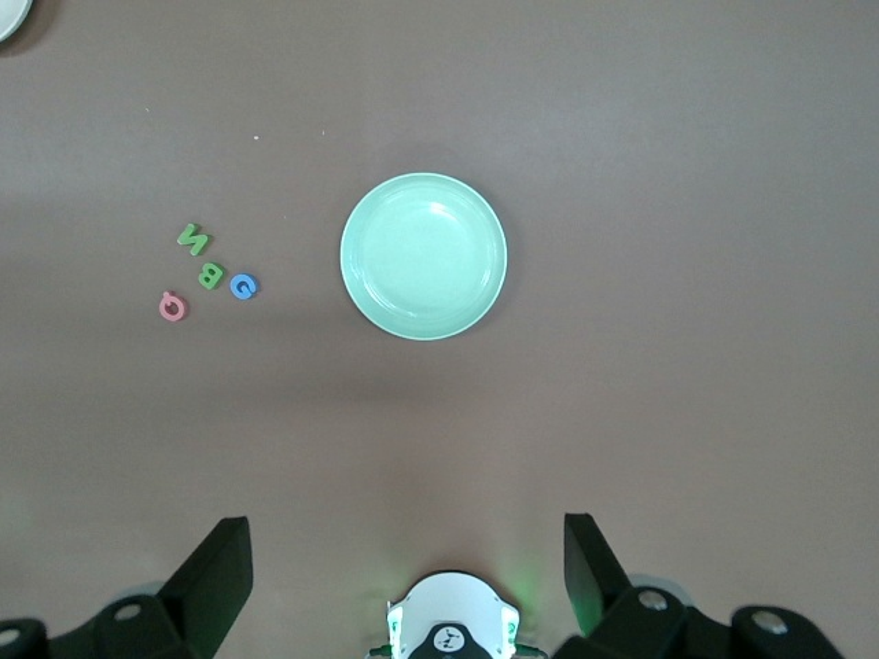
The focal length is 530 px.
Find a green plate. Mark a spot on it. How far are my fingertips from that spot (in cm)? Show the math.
Where the fingertips would meet: at (407, 525), depth ≈ 16.4 cm
Green plate: at (422, 239), depth ≈ 64.7 cm
Forward = object depth - fingertip depth = 64.7 - 16.4 = 48.3 cm
Right of the fingertips ≈ -1.4 cm
Down from the fingertips ≈ -17.2 cm
Total distance = √(forward² + right² + down²) = √(48.3² + (-1.4)² + (-17.2)²) = 51.3 cm
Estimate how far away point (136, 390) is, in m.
0.715
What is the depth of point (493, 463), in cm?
71.3
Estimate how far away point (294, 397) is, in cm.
70.6
